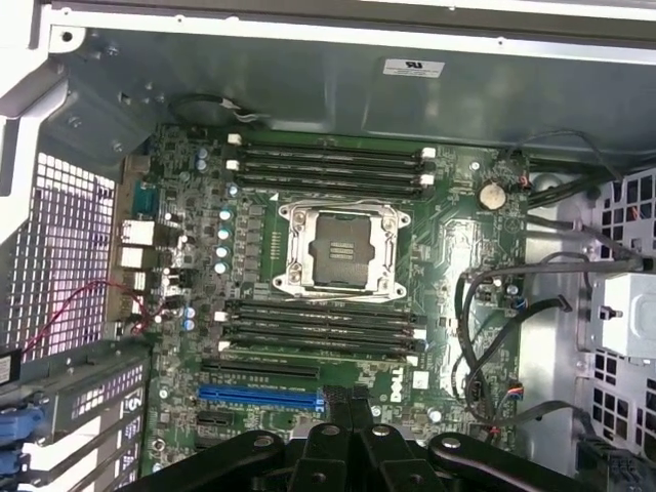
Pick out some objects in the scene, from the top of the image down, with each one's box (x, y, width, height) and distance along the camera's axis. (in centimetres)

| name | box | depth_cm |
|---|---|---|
| green motherboard | [131, 126, 397, 349] | 31.4 |
| black RAM slot | [242, 142, 178, 21] | 32.0 |
| silver CPU socket | [273, 200, 138, 103] | 31.6 |
| red wire | [23, 280, 128, 74] | 21.4 |
| black RAM slot | [234, 313, 179, 21] | 31.3 |
| black RAM slot | [231, 322, 182, 21] | 31.3 |
| black RAM slot | [201, 359, 119, 20] | 30.9 |
| blue PCIe slot | [198, 384, 126, 28] | 31.0 |
| black RAM slot | [197, 410, 38, 16] | 31.0 |
| black RAM slot | [194, 436, 29, 16] | 31.0 |

